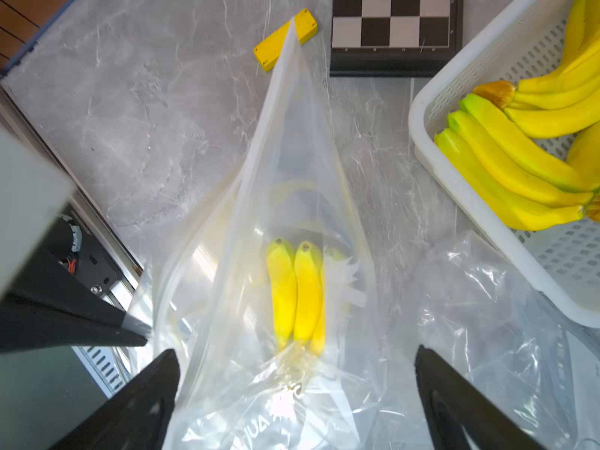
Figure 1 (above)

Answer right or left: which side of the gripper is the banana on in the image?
right

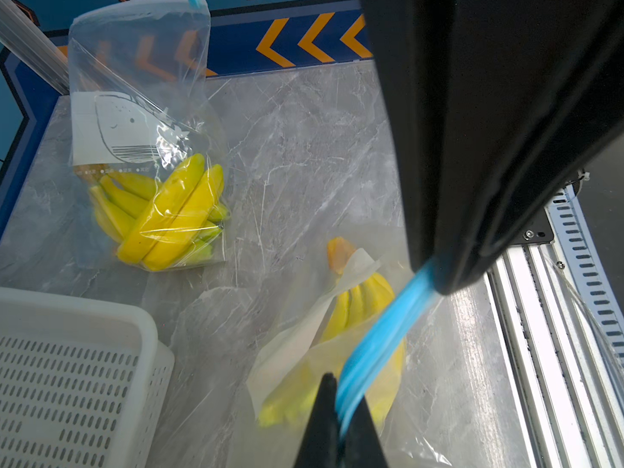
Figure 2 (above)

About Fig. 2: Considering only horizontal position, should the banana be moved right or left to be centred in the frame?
right

